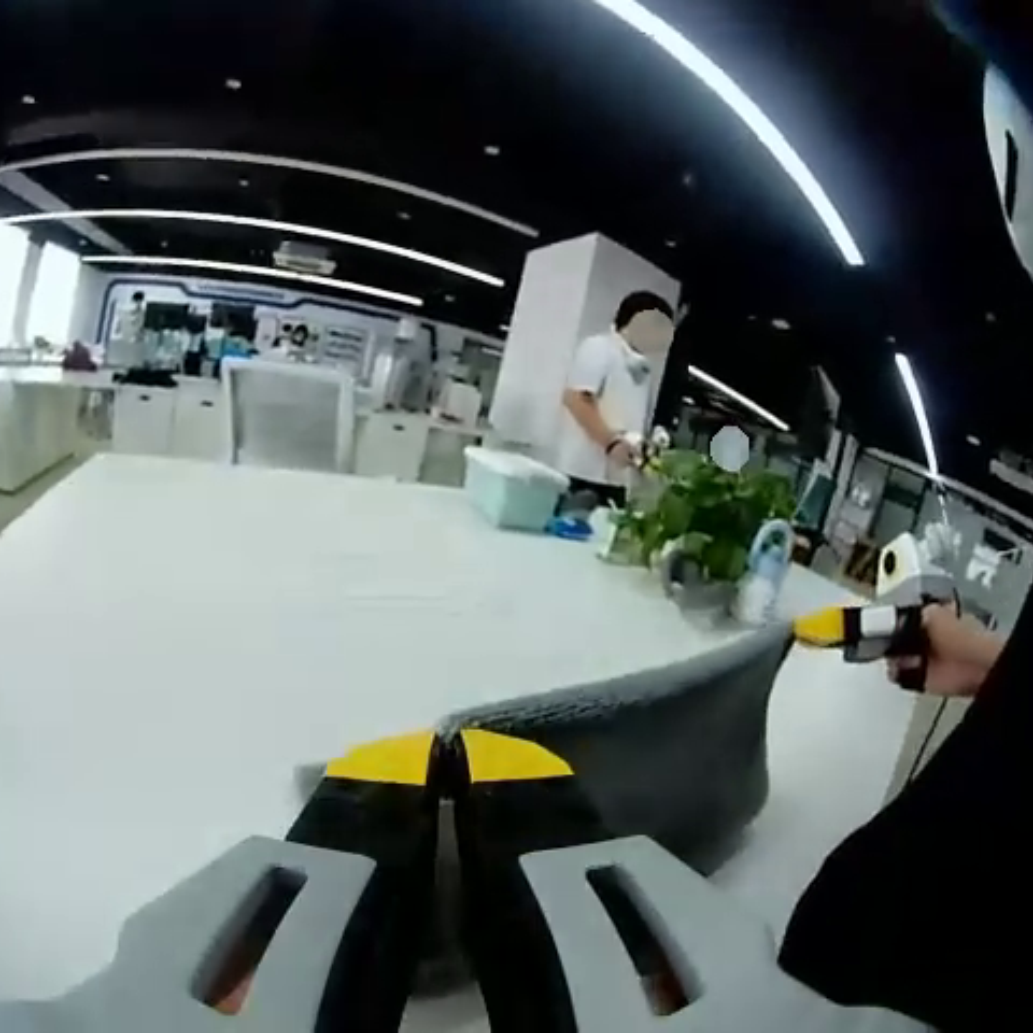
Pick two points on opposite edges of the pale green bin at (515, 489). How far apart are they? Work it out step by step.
Physical size ≈ 22.7 cm
Edge pixels: (465, 481), (558, 501)
Size in pixels = sqrt((558 - 465)^2 + (501 - 481)^2) = 95 px
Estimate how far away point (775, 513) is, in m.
0.738
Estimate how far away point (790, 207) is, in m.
1.762
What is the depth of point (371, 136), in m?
2.365
